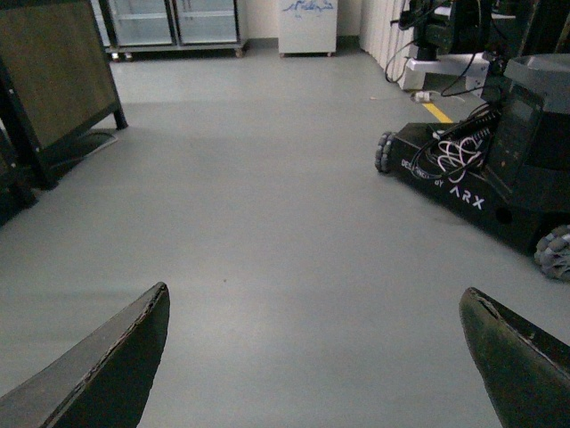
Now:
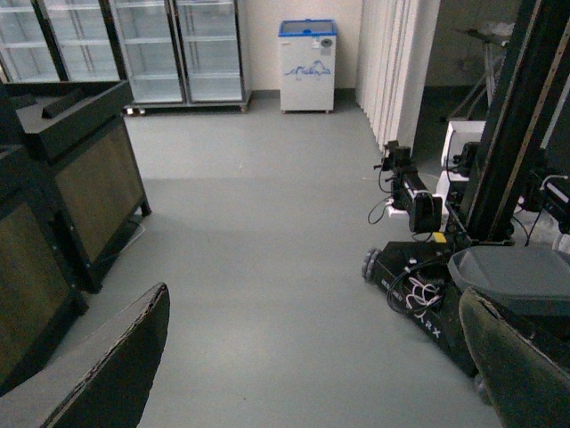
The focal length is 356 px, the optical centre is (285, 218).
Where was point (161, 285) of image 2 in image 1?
on the gripper
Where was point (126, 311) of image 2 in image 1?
on the gripper
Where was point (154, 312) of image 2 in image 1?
on the gripper
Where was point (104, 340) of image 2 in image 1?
on the gripper
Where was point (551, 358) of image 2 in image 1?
on the gripper
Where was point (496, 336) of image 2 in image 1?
on the gripper
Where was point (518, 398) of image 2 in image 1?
on the gripper
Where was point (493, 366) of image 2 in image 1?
on the gripper
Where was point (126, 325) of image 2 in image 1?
on the gripper
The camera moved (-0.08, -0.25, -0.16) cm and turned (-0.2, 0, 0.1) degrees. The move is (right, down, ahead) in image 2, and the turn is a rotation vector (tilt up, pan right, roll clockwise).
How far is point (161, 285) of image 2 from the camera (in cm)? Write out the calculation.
Match in image 1: it moves with the camera, so can't triangulate
Depth ≈ 10.0 cm
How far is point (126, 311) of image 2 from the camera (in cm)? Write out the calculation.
Match in image 1: it moves with the camera, so can't triangulate
Depth ≈ 8.5 cm
